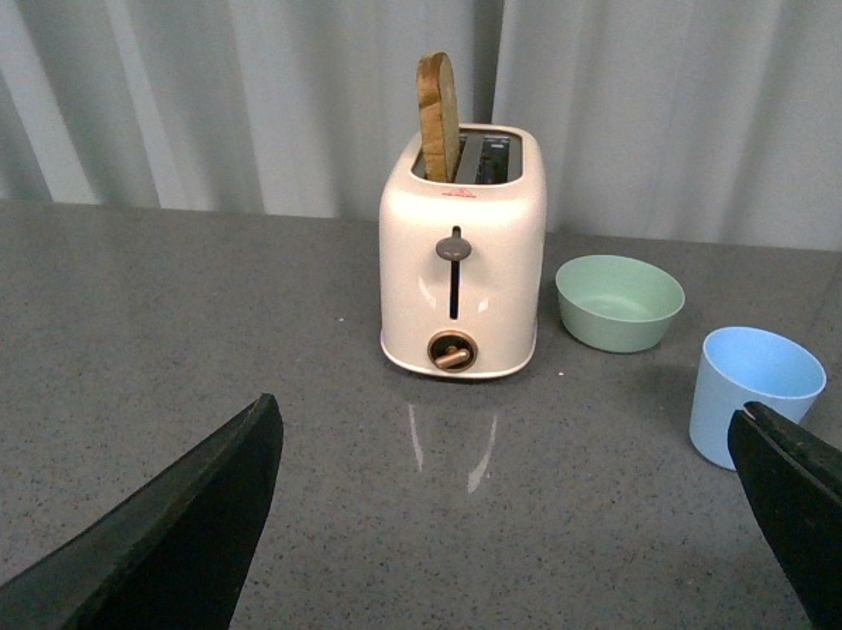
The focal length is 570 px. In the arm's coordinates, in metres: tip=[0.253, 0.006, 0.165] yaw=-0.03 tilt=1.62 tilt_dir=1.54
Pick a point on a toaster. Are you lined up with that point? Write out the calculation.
Toaster: at (461, 241)
Where the gripper would land if lowered vertically: below the picture
Offset right in the picture ≈ 0.002 m
Offset up in the picture ≈ 0.277 m
Picture right, in the arm's axes = (cos(yaw), sin(yaw)) = (cos(-0.03), sin(-0.03)) = (1.000, -0.030)
Picture up, in the arm's axes = (-sin(yaw), cos(yaw)) = (0.030, 1.000)
Move = offset right · picture right + offset up · picture up = 0.002 · (1.000, -0.030) + 0.277 · (0.030, 1.000) = (0.010, 0.277) m
Goal = tip + move = (0.253, 0.006) + (0.010, 0.277) = (0.263, 0.283) m
Distance to move = √(0.010² + 0.277²) = 0.277 m
Lined up (within 0.02 m)? 0.277 ≥ 0.02, so no
